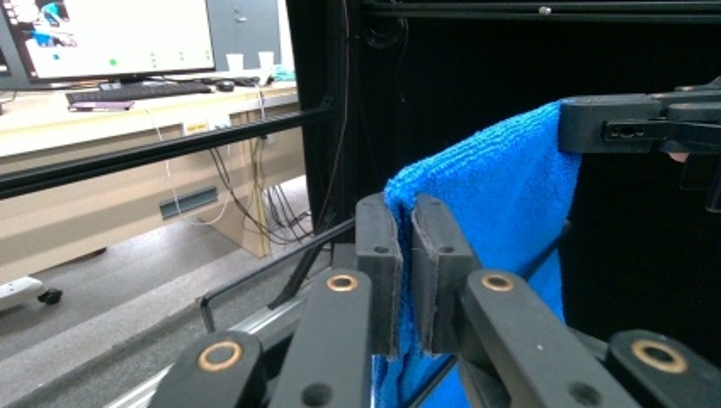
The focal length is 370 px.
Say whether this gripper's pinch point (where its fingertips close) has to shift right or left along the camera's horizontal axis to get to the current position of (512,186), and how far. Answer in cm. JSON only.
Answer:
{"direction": "right", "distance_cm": 6.1}

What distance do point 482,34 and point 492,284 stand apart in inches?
45.37

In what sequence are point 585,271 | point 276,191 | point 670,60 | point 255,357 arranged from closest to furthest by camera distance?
point 255,357 → point 670,60 → point 585,271 → point 276,191

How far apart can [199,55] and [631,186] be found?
5.155 feet

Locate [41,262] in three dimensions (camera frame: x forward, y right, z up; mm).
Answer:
(1089, -951, -174)

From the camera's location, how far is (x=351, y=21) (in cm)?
115.7

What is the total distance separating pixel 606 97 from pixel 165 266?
1.809m

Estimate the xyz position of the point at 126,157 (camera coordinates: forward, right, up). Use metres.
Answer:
(0.840, -0.537, 0.108)

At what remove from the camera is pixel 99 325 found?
1329 millimetres

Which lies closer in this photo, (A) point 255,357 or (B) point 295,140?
(A) point 255,357

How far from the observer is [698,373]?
0.170 feet

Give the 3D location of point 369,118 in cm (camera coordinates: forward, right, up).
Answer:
(137.8, 3.3, 32.2)

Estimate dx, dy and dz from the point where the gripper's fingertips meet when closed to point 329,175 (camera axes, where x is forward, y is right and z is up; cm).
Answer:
(131.1, -13.3, 11.7)

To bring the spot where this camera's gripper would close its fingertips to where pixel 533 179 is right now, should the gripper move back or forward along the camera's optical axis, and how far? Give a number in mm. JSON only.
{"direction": "forward", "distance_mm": 66}

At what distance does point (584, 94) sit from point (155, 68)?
147.3cm

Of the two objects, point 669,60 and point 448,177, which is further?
point 669,60

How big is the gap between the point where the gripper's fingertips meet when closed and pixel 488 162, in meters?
0.061

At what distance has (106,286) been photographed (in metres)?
1.516

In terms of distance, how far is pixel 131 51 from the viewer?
135.5 cm

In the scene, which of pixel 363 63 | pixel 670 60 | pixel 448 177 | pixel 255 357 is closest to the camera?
pixel 255 357

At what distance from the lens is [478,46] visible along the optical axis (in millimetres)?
1078

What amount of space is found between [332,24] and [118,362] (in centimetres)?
129.5

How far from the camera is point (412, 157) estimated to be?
55.35 inches

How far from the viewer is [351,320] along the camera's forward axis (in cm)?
6.0

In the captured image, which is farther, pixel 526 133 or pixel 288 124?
pixel 288 124

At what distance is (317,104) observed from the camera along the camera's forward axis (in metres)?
1.296

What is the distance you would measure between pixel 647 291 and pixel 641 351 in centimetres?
124.0
